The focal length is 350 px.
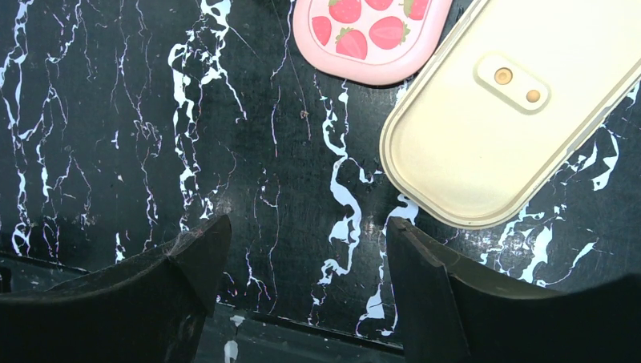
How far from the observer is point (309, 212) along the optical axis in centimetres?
26.5

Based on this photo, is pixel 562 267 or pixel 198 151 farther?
pixel 198 151

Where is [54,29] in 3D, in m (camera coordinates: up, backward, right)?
(0.144, -0.327, -0.252)

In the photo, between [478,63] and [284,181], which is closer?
[478,63]

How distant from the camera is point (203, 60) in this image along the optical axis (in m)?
0.281

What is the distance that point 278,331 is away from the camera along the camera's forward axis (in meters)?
0.284

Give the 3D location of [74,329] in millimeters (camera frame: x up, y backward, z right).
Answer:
(-24, -56, -40)

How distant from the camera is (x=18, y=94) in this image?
0.349m

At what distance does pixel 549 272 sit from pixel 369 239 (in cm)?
11.7

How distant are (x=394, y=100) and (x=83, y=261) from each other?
332mm

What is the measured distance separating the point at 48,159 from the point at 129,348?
1.184 feet

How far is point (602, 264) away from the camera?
20.9cm

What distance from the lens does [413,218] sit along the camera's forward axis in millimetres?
242

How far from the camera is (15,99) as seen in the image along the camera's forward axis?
0.351 meters

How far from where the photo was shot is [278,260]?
0.905ft

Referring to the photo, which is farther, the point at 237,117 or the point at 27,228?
the point at 27,228

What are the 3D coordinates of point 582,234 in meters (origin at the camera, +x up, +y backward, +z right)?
(-0.033, -0.211, 0.162)

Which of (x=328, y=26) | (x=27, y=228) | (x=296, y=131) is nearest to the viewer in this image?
(x=328, y=26)

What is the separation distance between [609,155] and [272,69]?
0.750 feet

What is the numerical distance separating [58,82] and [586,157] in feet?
1.436

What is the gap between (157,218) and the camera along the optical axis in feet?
1.015

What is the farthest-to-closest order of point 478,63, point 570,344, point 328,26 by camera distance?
point 328,26 → point 478,63 → point 570,344

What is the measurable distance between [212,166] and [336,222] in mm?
113
